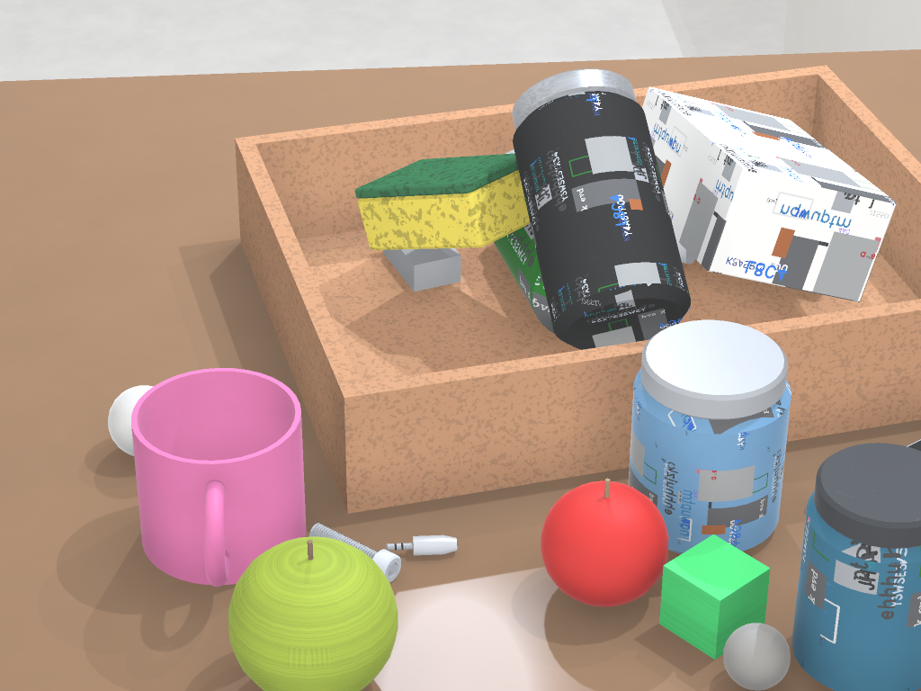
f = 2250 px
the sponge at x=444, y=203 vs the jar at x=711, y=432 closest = jar
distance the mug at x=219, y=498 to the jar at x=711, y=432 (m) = 0.247
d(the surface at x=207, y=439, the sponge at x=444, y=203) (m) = 0.210
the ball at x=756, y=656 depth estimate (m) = 1.066
